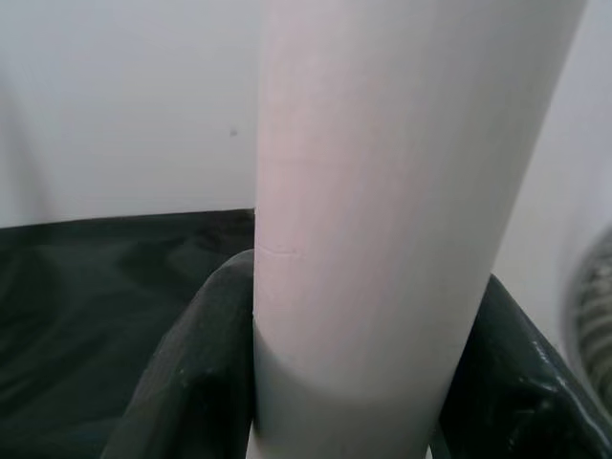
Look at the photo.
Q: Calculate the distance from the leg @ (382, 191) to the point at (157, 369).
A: 4.2 centimeters
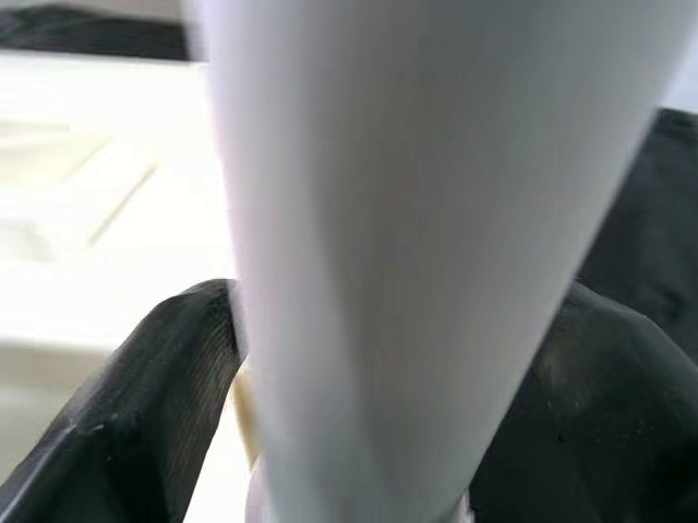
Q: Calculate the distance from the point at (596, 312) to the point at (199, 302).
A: 6.3 centimeters
